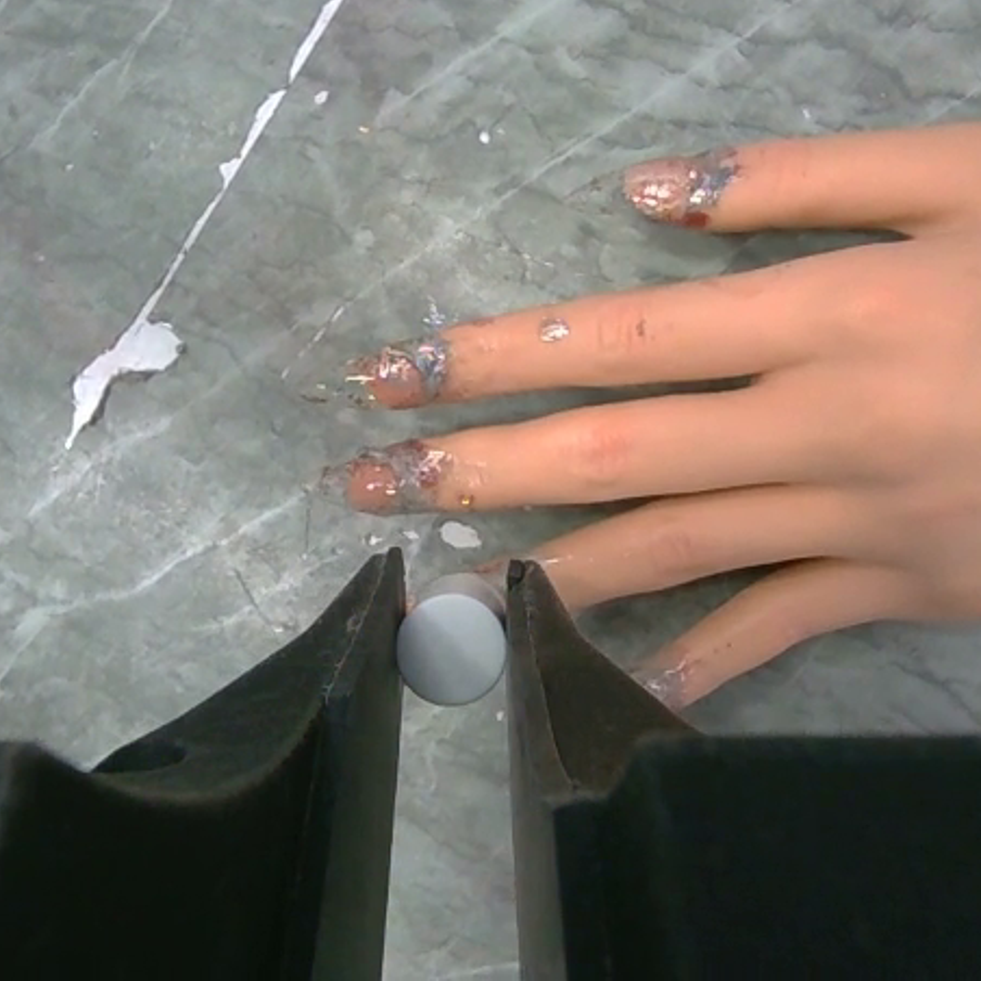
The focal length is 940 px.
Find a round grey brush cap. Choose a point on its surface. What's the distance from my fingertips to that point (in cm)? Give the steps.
Where the fingertips would meet: at (453, 574), depth ≈ 14.9 cm
Round grey brush cap: at (450, 634), depth ≈ 14.0 cm
Forward = object depth - fingertip depth = 14.0 - 14.9 = -0.9 cm
Right of the fingertips ≈ 0.0 cm
Down from the fingertips ≈ 0.8 cm
Straight-line distance = √(forward² + right² + down²) = √((-0.9)² + 0.0² + 0.8²) = 1.2 cm
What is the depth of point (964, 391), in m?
0.149
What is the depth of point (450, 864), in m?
0.198
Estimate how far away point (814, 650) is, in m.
0.186
